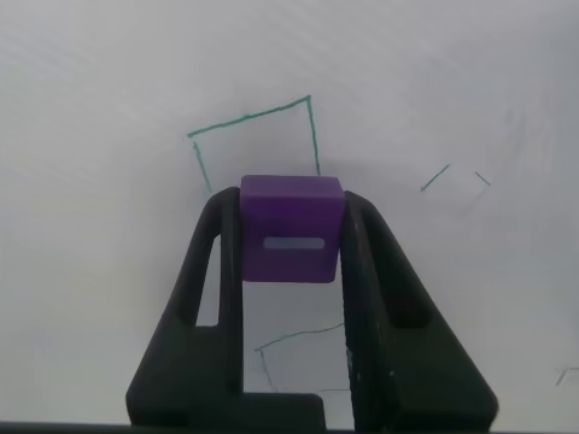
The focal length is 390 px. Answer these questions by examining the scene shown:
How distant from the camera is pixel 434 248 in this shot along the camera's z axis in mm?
175

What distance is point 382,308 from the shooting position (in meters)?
0.081

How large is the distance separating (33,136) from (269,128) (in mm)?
89

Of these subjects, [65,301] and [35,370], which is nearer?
[65,301]

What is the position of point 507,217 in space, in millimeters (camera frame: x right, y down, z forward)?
(90, 0, 170)

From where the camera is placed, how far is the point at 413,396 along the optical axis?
6.4 cm

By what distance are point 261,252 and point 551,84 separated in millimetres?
118

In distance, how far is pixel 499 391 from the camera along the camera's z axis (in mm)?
226

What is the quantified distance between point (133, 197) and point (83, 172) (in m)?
0.021

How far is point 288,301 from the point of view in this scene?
0.608ft

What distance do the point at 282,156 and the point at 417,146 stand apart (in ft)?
0.167

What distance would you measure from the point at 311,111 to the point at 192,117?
0.142ft

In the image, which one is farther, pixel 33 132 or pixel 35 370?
pixel 35 370

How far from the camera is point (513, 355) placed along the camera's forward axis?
0.694 ft

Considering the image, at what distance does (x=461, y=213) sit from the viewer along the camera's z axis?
16.7 centimetres

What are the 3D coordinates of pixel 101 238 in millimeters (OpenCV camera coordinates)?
(-81, 9, 162)

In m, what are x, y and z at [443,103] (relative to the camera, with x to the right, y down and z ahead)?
(0.054, -0.041, 0.144)

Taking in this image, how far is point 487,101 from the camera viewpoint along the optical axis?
0.145 metres

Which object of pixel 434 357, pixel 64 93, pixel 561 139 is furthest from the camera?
pixel 561 139

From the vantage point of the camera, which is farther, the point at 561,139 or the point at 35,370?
the point at 35,370

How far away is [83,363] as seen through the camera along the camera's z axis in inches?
7.83

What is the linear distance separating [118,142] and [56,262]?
67mm

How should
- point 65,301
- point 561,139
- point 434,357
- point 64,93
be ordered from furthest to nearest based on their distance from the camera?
point 65,301 > point 561,139 > point 64,93 > point 434,357
